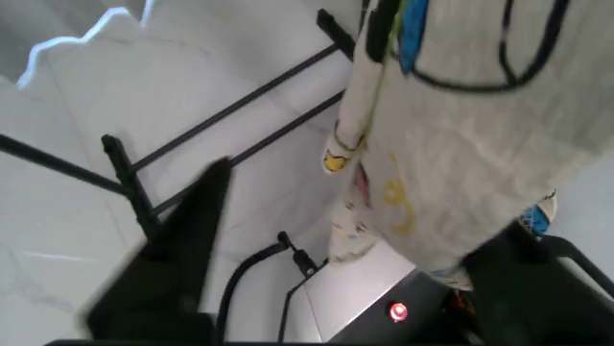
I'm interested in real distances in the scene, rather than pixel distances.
The direct distance between the point at (287,108) and the point at (57,185) works out to 66.9 cm.
Out of the point at (53,63) and the point at (570,227), closest to the camera is the point at (570,227).
Between the point at (146,78) and the point at (318,299), the lens is nearest to the point at (318,299).
The camera sees the point at (321,311) at a depth of 47.2 cm.
As far as I can tell, the point at (287,108) is 87.1 cm from the camera.
Seen from the camera, the point at (57,185) lies at a depth of 84.5 cm.
